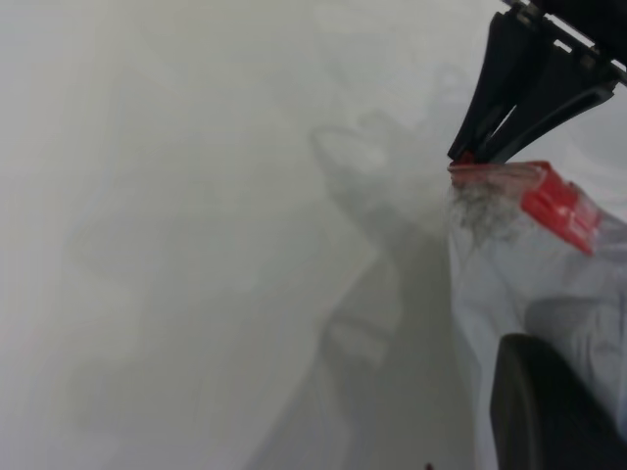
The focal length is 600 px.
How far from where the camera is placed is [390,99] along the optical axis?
1.490 ft

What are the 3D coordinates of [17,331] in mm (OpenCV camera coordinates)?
(-136, 40, 272)

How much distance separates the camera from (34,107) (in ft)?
1.165

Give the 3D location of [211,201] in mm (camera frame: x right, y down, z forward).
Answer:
(-64, -24, 350)

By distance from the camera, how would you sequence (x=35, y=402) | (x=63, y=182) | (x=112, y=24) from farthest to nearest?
(x=112, y=24), (x=63, y=182), (x=35, y=402)

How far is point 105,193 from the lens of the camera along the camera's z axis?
33.3 centimetres

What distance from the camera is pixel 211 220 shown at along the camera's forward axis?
341 millimetres

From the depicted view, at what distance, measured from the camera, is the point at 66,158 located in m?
0.339

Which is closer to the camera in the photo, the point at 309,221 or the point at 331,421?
the point at 331,421

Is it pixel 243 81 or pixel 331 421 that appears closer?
pixel 331 421

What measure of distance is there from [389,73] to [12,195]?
287mm

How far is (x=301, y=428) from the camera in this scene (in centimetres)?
27.9

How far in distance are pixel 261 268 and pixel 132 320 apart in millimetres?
74

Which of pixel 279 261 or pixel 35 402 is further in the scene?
pixel 279 261

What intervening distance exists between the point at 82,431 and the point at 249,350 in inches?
3.23

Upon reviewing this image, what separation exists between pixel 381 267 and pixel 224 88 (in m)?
0.167

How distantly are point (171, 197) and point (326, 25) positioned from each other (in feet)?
0.747

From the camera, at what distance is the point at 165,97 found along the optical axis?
1.281 feet

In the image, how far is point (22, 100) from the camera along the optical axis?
35.6cm

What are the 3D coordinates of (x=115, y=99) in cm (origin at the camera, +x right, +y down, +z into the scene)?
(-12.8, -8.9, 37.7)

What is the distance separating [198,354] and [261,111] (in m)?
0.187

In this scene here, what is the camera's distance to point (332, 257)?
349mm

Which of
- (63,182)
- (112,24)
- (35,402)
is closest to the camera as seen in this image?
(35,402)
